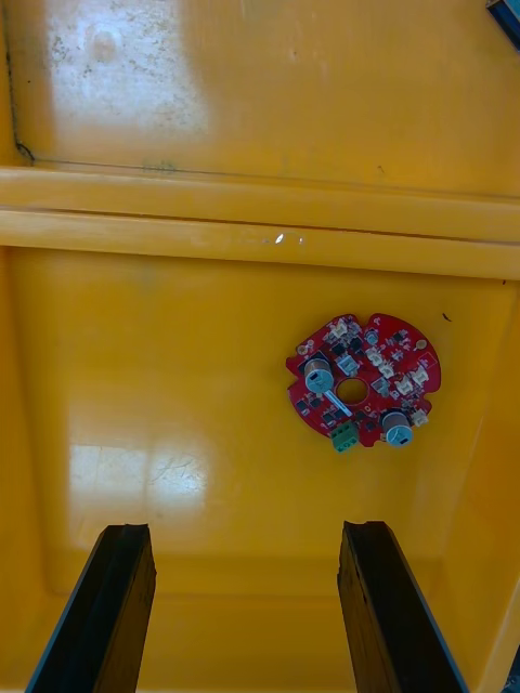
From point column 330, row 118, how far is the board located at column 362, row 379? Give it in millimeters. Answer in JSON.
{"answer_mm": 148}
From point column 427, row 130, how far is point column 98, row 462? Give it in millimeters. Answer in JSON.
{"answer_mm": 285}
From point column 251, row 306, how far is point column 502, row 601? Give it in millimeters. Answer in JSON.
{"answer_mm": 240}
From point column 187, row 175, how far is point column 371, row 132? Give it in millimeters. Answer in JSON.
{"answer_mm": 100}
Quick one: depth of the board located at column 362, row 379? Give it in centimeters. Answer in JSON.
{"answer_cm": 26.0}
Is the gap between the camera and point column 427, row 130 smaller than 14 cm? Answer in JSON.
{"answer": false}
